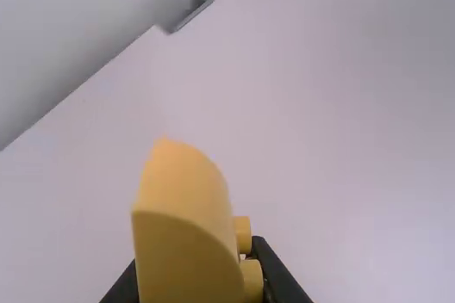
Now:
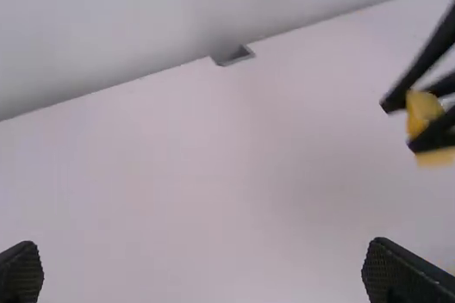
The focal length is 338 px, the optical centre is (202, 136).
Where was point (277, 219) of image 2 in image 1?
[286, 248]
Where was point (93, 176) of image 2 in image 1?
[44, 242]
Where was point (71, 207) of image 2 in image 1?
[23, 293]
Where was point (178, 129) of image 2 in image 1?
[135, 144]
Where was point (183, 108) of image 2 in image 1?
[138, 109]
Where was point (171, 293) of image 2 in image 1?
out of view
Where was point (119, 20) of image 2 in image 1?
[14, 27]
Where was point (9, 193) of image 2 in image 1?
out of view
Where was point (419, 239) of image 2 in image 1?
out of view
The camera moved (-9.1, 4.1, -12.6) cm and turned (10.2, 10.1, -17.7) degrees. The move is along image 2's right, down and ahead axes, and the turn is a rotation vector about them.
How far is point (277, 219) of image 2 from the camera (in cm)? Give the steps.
In image 1: (286, 248)
Lens distortion: small
With the camera's turn undone = (286, 248) rotated by (-10.2, -10.1, 17.7) degrees = (180, 329)
Disparity in y = 329 − 219 = 110 px
Pixels from centre = 329 − 136 = 193 px
Depth = (focal length × move down − pixels from centre × move ahead) ÷ disparity = (338 × 4.1 − 193 × (-12.6)) ÷ 110 = (1385.8 − (-2431.8)) ÷ 110 = 3817.6 ÷ 110 = 34.7 cm
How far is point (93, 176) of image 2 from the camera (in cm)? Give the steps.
In image 1: (44, 242)
Lens distortion: small
With the camera's turn undone = (44, 242) rotated by (-10.2, -10.1, 17.7) degrees = (-91, 254)
Disparity in x = -91 − 93 = -184 px
Pixels from centre = -91 − 202 = -293 px
Depth = (focal length × move right − pixels from centre × move ahead) ÷ disparity = (338 × (-9.1) − (-293) × (-12.6)) ÷ (-184) = (-3075.8 − 3691.8) ÷ (-184) = -6767.6 ÷ (-184) = 36.8 cm
